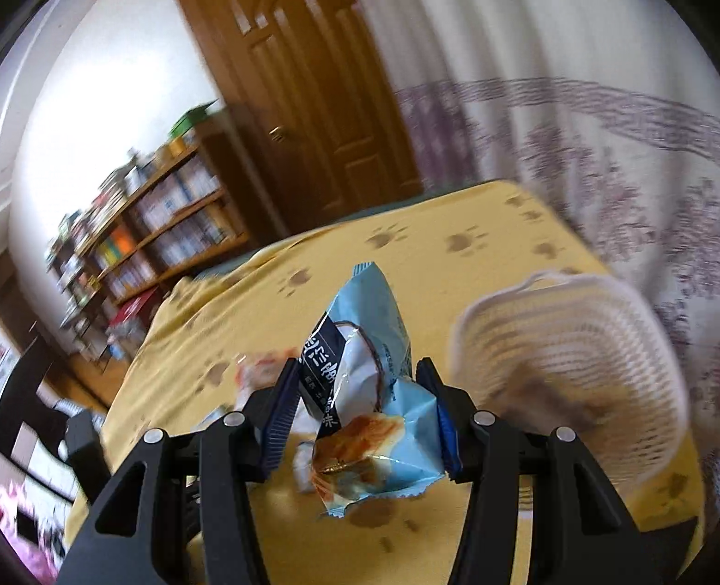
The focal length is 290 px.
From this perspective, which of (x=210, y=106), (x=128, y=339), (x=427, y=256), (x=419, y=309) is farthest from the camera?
(x=128, y=339)

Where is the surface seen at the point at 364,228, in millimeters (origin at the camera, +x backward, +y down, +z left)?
(-506, -116, -8)

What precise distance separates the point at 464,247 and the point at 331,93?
1102 mm

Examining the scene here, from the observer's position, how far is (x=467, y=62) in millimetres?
437

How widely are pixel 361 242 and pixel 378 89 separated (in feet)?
3.235

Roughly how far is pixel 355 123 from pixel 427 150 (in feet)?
1.407

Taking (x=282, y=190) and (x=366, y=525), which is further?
(x=282, y=190)

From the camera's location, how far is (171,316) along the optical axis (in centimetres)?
48.6

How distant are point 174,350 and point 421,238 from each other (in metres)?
0.464

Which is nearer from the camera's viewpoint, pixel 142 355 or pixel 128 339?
pixel 142 355

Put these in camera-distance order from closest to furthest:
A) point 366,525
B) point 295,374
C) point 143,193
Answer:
point 295,374 → point 366,525 → point 143,193

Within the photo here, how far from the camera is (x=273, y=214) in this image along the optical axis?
1432mm

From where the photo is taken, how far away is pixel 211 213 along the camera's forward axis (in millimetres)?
1247

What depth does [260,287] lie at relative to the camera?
18.94 inches

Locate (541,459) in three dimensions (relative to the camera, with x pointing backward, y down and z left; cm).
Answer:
(-5.9, 4.8, -5.2)

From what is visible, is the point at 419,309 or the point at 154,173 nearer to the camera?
the point at 419,309

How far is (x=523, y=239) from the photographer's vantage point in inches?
13.33

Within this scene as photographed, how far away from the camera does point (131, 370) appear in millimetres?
409

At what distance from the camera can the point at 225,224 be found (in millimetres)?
1272

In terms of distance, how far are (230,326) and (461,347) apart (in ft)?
1.216

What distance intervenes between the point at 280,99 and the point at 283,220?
26.01 inches

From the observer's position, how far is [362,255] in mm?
444

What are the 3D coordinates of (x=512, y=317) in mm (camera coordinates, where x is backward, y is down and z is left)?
(-208, 21, -124)
